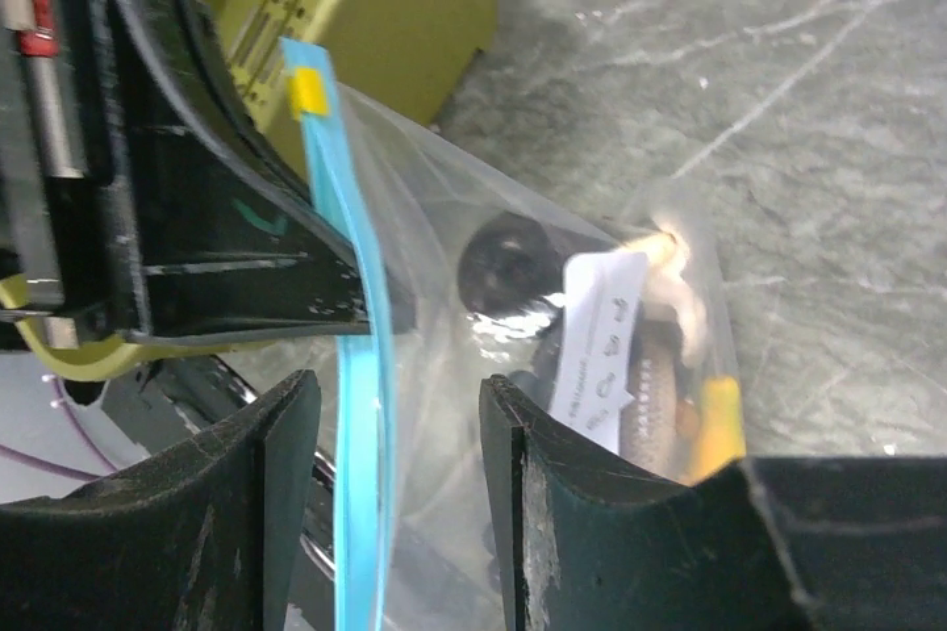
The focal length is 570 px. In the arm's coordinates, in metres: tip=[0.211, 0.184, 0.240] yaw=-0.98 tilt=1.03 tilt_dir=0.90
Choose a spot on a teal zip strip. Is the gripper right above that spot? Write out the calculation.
Teal zip strip: pixel (366, 351)
Spot straight below the gripper: (585, 370)
Gap right in the picture ≈ -0.025 m
Gap up in the picture ≈ 0.009 m
Picture right, in the arm's axes = (cos(yaw), sin(yaw)) = (cos(-0.98), sin(-0.98)) = (0.557, -0.830)
Picture up, in the arm's axes = (-sin(yaw), cos(yaw)) = (0.830, 0.557)
Move = gap right * picture right + gap up * picture up = -0.025 * (0.557, -0.830) + 0.009 * (0.830, 0.557) = (-0.006, 0.026) m
New position = tip + move = (0.211, 0.184) + (-0.006, 0.026) = (0.205, 0.210) m
Length of the move = sqrt((-0.006)^2 + 0.026^2) = 0.027 m
Lined up (within 0.02 m)? 0.027 >= 0.02, so no
